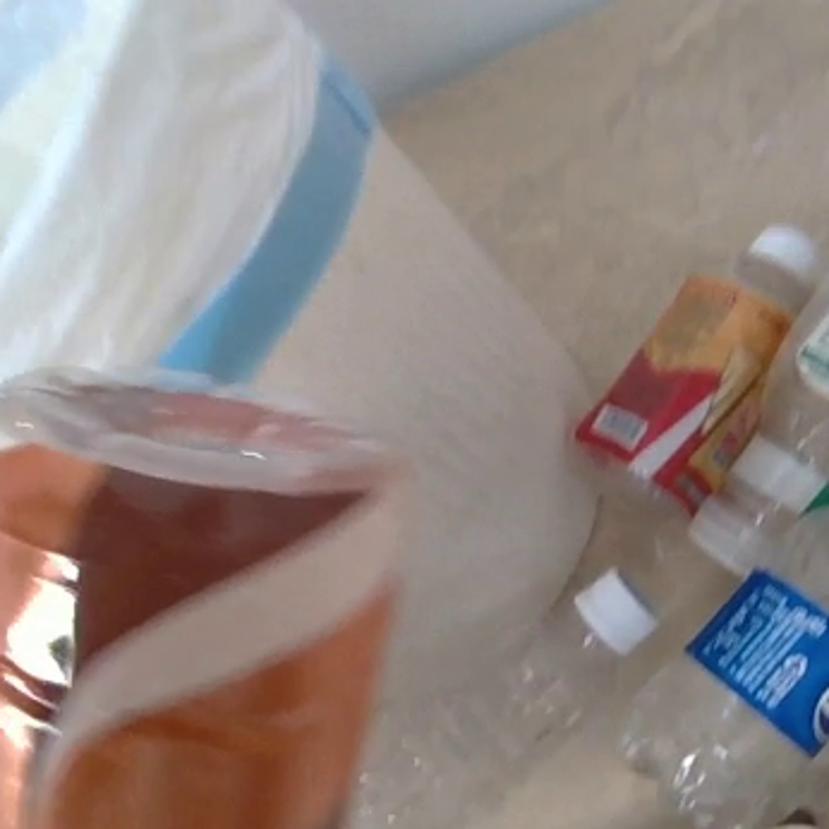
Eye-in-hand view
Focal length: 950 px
Along the image's horizontal, which way should someone push the copper-brown bottle @ (164, 705) to move it toward the red-label bottle @ (679, 382), right or left?
Right
After a horizontal flip of the picture, which one should I tell a viewer is the leftmost, the blue-label bottle @ (775, 645) or the copper-brown bottle @ (164, 705)?
The blue-label bottle
Was the camera aimed too far left to have the blue-label bottle @ (775, 645) centred?
Yes
